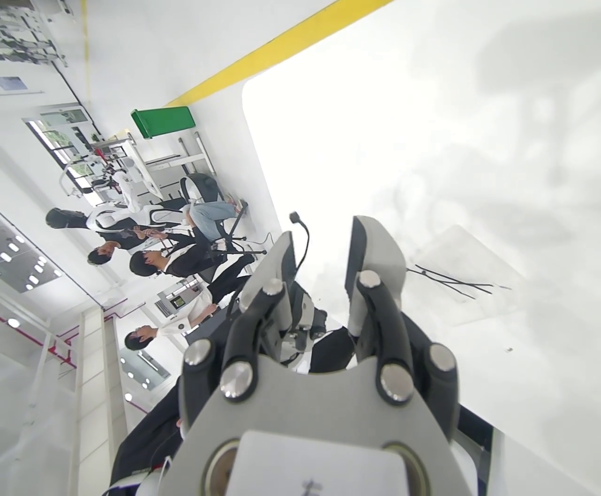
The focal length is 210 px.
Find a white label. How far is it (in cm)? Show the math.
Location: (323, 462)
Endpoints: (234, 463), (404, 463)
Apparent size = 404 − 234 = 170 px
True size ≈ 3.6 cm
Depth = focal length × true size ÷ apparent size = 210 × 3.6 ÷ 170 = 4.4 cm
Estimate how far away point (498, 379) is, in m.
0.30
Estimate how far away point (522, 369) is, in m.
0.27
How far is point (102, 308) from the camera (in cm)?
499.6
